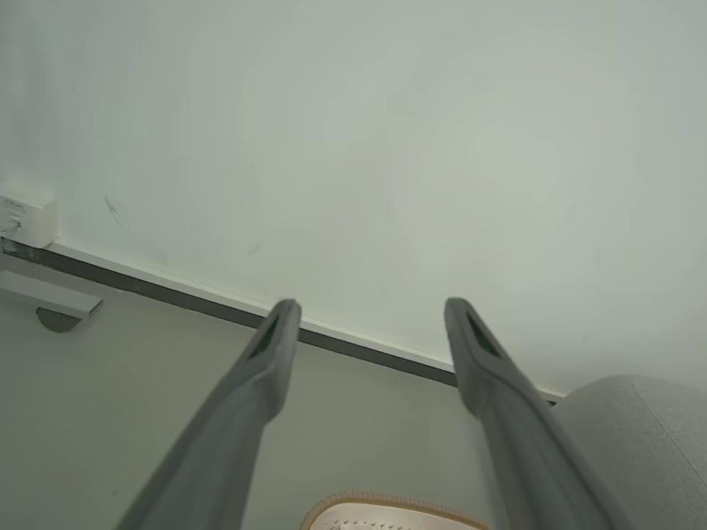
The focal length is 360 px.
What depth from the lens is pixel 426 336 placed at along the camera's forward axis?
796 millimetres

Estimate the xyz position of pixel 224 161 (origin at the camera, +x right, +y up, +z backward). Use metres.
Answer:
(-0.218, 0.175, -0.619)

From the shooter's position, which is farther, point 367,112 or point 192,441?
point 367,112

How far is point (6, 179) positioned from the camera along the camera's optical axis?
64.1 centimetres

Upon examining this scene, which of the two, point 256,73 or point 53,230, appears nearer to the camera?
point 256,73

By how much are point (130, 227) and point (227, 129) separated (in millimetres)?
279

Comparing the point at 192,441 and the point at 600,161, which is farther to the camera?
the point at 600,161

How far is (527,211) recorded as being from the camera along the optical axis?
642 mm

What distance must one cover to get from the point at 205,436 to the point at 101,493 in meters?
0.567

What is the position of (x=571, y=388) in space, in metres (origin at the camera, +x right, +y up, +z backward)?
(0.552, -0.312, -0.864)

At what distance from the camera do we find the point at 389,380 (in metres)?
0.812

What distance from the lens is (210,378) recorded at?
0.659m

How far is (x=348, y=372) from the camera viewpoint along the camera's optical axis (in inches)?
31.16

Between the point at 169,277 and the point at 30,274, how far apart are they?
0.240m

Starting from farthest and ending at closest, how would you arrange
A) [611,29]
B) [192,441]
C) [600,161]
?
1. [600,161]
2. [611,29]
3. [192,441]

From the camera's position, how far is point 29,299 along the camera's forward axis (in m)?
0.574

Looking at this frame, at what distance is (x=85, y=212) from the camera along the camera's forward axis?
67.0 cm

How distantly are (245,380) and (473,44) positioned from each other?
23.46 inches

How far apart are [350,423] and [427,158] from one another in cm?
50.9

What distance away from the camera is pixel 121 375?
1.973 feet

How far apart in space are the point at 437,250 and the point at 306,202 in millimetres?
263

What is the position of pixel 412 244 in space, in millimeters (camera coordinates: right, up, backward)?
(114, 40, -682)

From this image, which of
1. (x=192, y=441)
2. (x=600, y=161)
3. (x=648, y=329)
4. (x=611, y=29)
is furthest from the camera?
(x=648, y=329)
